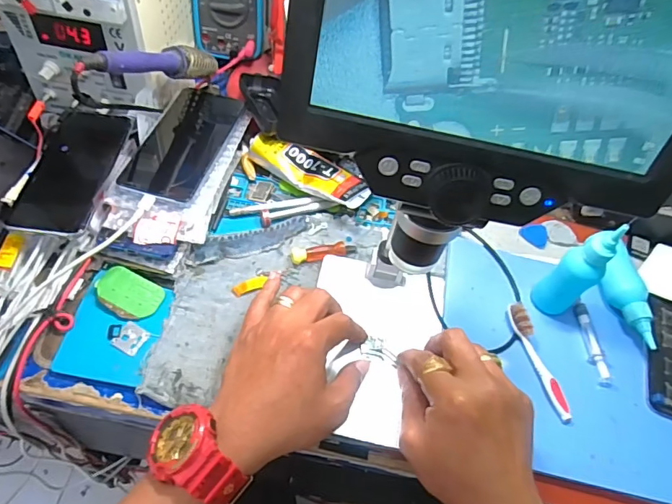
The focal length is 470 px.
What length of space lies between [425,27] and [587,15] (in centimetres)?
6.0

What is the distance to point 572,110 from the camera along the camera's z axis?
0.20 m

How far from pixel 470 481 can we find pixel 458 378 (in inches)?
2.64

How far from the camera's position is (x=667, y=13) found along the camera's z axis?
0.18 m

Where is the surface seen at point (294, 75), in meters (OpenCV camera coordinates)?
(-0.018, -0.079, 0.208)

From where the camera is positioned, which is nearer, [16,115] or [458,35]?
[458,35]

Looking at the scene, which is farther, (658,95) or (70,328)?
(70,328)

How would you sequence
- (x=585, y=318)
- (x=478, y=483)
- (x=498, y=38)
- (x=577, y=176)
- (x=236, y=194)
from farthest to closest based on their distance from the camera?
(x=236, y=194)
(x=585, y=318)
(x=478, y=483)
(x=577, y=176)
(x=498, y=38)

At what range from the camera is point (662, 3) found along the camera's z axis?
17.5cm

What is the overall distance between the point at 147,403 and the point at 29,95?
1.300 ft

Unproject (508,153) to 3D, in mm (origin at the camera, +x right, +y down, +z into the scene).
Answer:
(79, -45, 217)

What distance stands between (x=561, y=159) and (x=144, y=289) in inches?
14.25

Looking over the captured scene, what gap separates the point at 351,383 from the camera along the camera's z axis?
1.203ft

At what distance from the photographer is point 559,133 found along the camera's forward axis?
21.0 cm

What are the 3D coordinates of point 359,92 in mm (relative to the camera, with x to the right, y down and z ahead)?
(10, -71, 210)

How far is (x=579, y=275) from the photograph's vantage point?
0.41 m

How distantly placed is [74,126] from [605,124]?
22.83 inches

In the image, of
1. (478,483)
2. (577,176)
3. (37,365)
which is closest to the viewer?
(577,176)

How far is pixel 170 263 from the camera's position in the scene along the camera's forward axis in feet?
1.45

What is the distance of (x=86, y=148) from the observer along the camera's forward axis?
59.0 cm

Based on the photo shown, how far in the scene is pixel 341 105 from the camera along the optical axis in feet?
0.71

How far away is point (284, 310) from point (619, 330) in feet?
1.06

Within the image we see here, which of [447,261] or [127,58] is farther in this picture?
[447,261]
